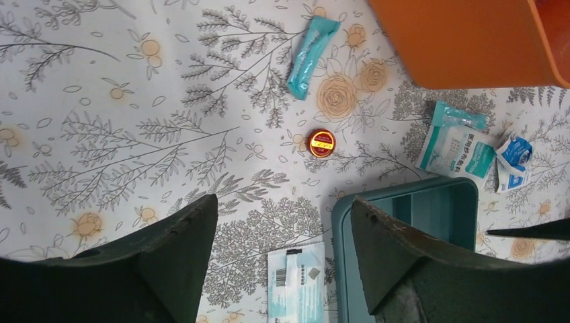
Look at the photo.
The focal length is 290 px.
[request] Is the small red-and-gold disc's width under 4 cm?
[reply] Yes.
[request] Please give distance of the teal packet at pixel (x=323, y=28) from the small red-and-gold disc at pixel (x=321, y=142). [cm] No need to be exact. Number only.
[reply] 10
